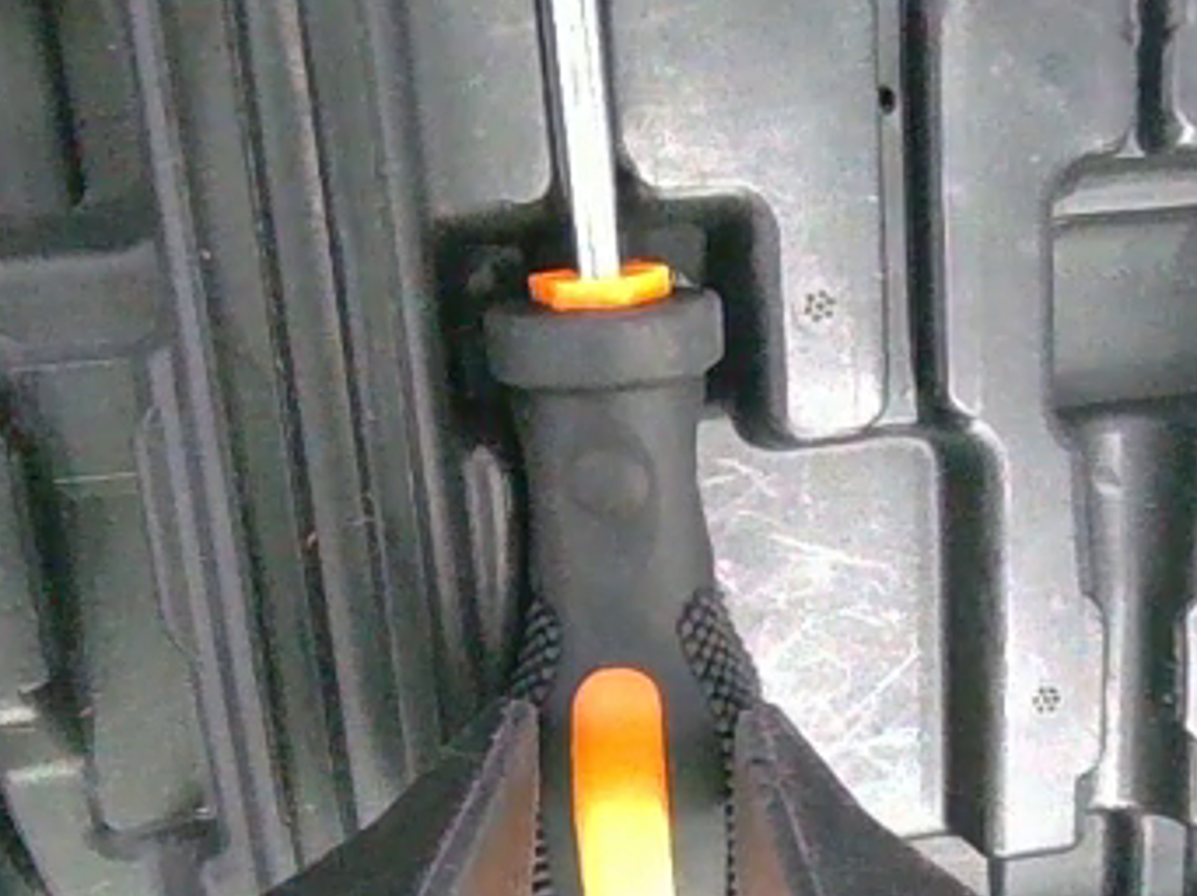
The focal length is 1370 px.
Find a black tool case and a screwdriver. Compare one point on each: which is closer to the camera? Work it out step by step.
Black tool case: at (145, 8), depth ≈ 11.9 cm
Screwdriver: at (635, 670), depth ≈ 14.0 cm
Comparison: 11.9 < 14.0
Answer: black tool case
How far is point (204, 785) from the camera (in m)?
0.143
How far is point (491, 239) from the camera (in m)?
0.135
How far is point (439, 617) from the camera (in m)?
0.140
